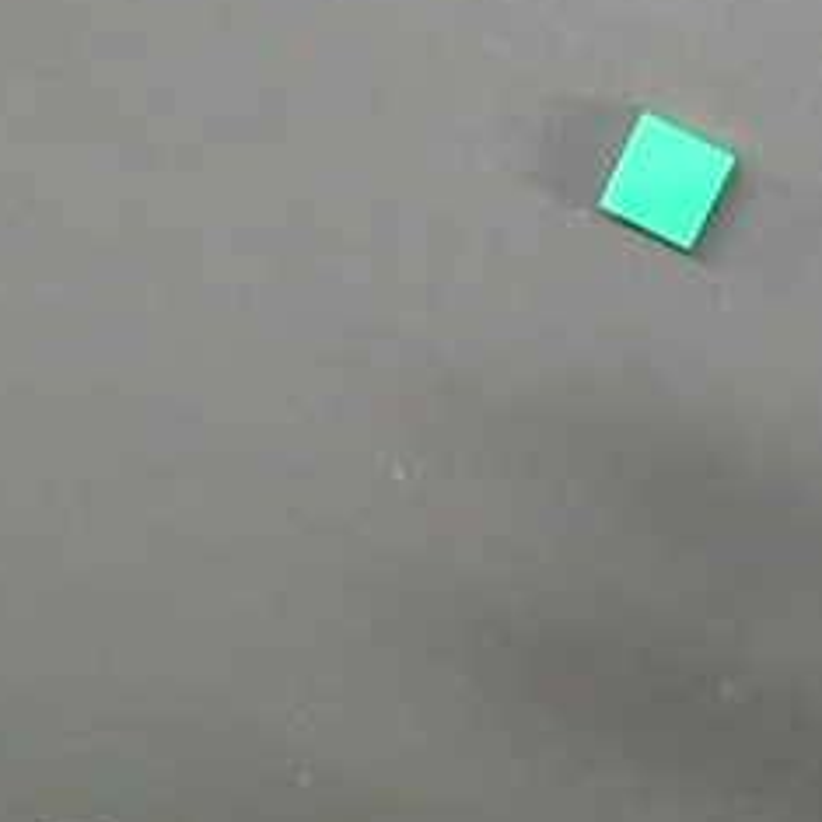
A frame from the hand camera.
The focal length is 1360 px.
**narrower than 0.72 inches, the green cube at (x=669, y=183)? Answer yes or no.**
no

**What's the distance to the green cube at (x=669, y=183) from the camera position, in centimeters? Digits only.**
47.9

